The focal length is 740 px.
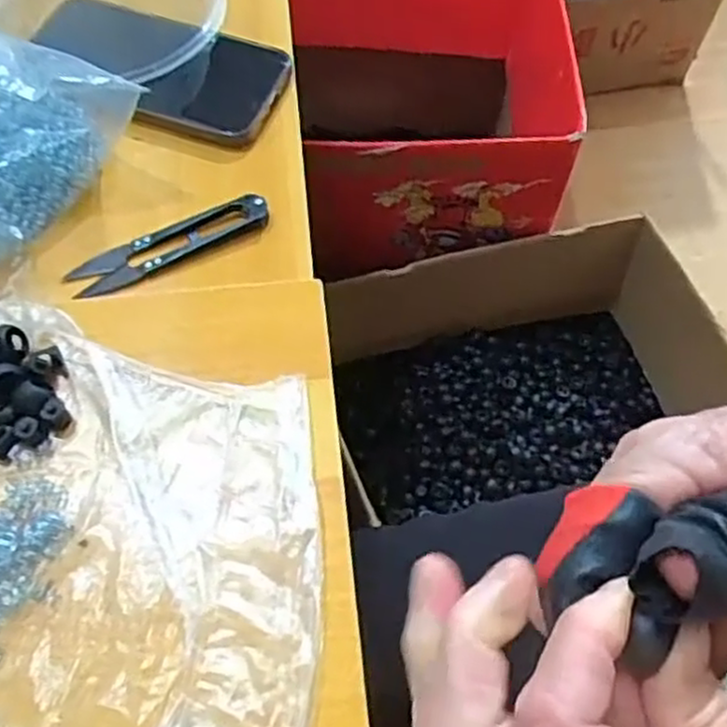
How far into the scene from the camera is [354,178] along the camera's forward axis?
2.058 feet

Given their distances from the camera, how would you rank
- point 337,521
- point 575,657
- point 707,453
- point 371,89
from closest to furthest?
point 575,657, point 707,453, point 337,521, point 371,89

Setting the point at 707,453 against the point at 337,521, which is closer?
the point at 707,453

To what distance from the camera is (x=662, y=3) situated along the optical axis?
3.318ft

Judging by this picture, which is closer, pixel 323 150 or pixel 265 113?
pixel 265 113

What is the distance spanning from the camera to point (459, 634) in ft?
0.56

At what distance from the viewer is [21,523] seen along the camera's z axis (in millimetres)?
296

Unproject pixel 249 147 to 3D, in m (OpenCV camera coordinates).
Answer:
(-0.061, -0.116, 0.394)

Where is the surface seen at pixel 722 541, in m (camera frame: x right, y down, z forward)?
(0.083, 0.041, 0.171)

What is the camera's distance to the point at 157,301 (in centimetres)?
35.2

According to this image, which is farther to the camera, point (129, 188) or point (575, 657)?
point (129, 188)

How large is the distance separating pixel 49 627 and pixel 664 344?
626mm

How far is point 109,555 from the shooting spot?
29.3 cm

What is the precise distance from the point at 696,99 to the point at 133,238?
1.07 metres

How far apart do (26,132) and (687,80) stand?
1.10 m

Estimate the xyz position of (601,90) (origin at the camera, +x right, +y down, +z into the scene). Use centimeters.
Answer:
(36.6, -42.0, 113.5)

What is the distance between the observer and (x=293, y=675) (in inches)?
10.76

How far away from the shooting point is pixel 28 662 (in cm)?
27.5

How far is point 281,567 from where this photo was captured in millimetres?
291

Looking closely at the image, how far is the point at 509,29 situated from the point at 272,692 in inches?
33.10

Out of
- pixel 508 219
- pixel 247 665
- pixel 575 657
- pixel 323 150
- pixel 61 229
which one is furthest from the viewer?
pixel 508 219

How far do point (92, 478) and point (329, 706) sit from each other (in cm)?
13.2

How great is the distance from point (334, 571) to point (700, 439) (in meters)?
0.16
